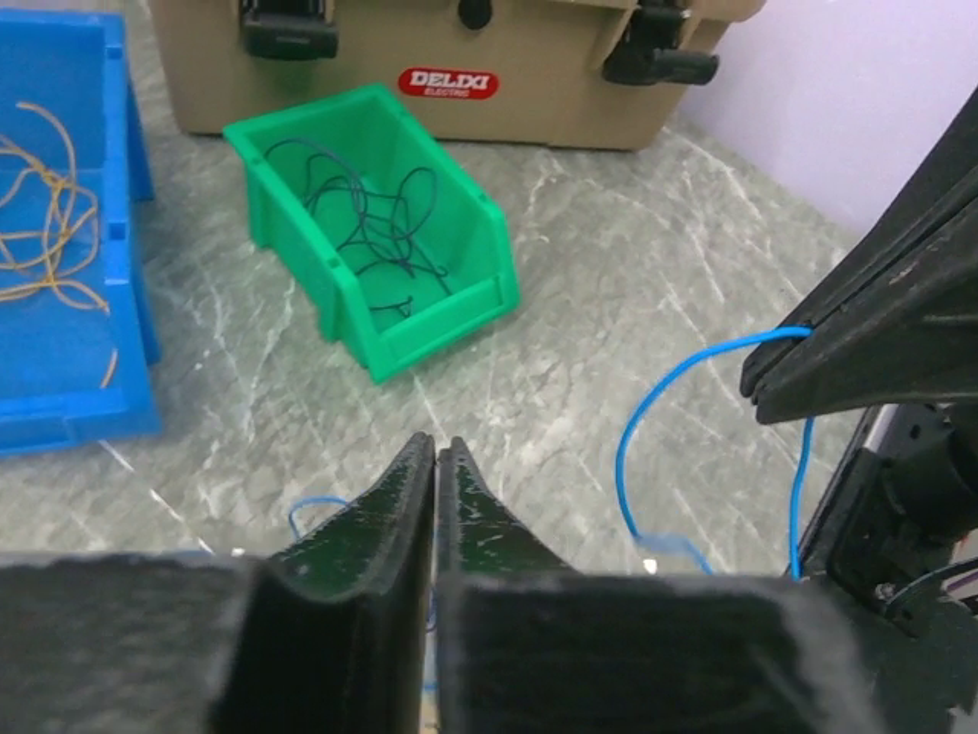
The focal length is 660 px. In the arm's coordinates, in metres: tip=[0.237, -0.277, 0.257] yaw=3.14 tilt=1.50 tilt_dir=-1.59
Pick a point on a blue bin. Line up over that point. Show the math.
Blue bin: pixel (2, 373)
Spot straight below the gripper: (347, 663)
Offset right in the picture ≈ -0.212 m
Offset up in the picture ≈ 0.138 m
Picture right, in the arm's axes = (cos(yaw), sin(yaw)) = (cos(3.14), sin(3.14)) = (-1.000, 0.002)
Picture up, in the arm's axes = (-sin(yaw), cos(yaw)) = (-0.002, -1.000)
Move = offset right × picture right + offset up × picture up = -0.212 × (-1.000, 0.002) + 0.138 × (-0.002, -1.000) = (0.212, -0.138) m
Target = tip + move = (0.237, -0.277) + (0.212, -0.138) = (0.449, -0.415) m
Length of the move = √(0.212² + (-0.138)²) = 0.253 m
Lined up before the move (within 0.02 m)? 0.253 ≥ 0.02, so no
